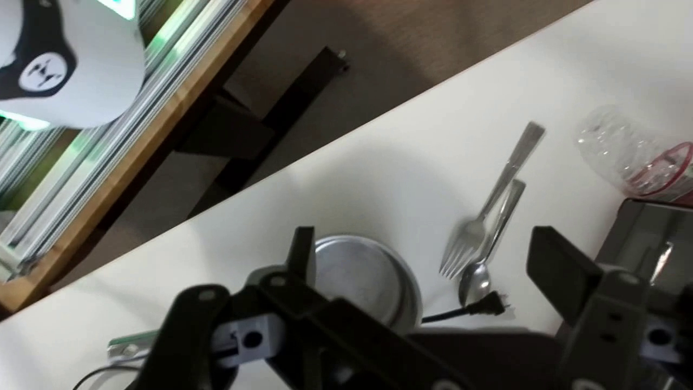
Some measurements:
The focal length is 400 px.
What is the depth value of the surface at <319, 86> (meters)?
~1.109m.
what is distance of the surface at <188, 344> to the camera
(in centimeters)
~8.9cm.
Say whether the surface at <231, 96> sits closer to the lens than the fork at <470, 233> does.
No.
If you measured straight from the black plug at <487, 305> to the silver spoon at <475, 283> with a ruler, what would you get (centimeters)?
~2.9cm.
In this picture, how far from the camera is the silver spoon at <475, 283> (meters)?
~0.469m.
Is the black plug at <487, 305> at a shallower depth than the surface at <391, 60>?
Yes.
